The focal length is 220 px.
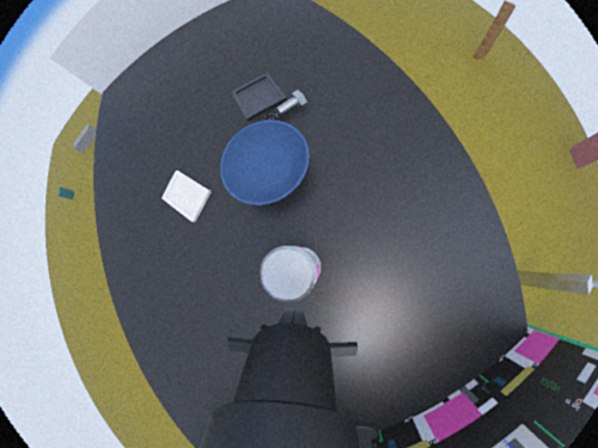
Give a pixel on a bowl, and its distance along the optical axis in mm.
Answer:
(264, 161), 390 mm

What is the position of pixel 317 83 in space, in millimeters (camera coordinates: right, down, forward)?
(40, -307, 402)

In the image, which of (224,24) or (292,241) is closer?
(292,241)

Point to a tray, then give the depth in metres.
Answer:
[185,196], 0.409 metres

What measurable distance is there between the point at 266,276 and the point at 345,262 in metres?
0.157

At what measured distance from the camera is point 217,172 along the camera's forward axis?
16.04 inches

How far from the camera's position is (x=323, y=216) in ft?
1.198

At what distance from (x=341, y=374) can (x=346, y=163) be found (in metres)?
0.386

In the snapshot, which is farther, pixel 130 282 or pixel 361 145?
pixel 130 282

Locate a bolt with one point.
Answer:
(287, 106)

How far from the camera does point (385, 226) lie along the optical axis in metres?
0.347

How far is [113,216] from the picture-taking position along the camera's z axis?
45.1cm

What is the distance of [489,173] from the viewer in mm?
1167

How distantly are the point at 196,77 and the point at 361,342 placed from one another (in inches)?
29.42

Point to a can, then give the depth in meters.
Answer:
[290,272], 0.240 meters

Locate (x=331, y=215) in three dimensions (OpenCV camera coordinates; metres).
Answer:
(0.056, -0.014, 0.363)

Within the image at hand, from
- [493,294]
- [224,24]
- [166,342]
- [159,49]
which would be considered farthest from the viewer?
[159,49]

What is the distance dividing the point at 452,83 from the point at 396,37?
722 mm

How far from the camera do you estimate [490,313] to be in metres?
0.289

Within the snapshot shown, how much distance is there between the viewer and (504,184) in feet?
3.723

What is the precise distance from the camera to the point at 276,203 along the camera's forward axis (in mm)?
380
